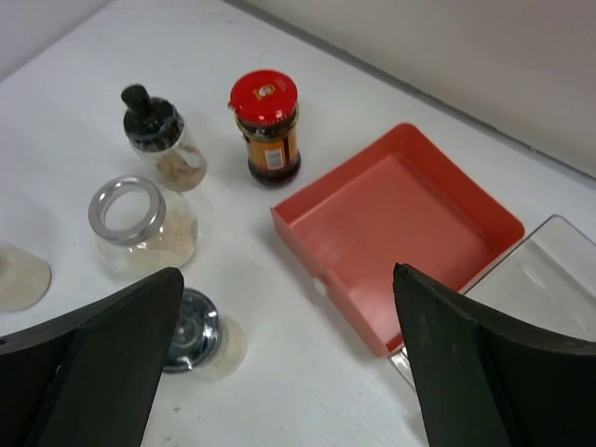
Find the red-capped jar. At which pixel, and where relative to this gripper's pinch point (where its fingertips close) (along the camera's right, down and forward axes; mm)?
(266, 126), offset (-26, -113, 198)

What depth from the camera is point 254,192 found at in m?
0.461

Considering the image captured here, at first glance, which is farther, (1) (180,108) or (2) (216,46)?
(2) (216,46)

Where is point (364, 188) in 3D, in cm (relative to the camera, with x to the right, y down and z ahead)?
(8.0, -4.7, 45.6)

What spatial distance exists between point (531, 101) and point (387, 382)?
14.89 inches

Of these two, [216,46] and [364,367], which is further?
[216,46]

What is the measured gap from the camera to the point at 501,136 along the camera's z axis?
1.645 feet

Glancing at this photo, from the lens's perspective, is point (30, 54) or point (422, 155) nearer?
point (422, 155)

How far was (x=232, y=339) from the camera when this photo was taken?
36.5 centimetres

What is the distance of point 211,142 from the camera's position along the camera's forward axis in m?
0.491

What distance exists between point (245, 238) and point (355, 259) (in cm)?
13.0

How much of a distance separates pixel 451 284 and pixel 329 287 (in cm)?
14.2

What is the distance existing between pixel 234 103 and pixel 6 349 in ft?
1.011

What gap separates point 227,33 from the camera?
57.4cm

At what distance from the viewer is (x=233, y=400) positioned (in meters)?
0.367

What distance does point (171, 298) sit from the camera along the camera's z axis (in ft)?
0.457

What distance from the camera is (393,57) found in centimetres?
52.3

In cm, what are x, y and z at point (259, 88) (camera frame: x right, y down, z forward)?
(-3.9, -13.1, 35.1)
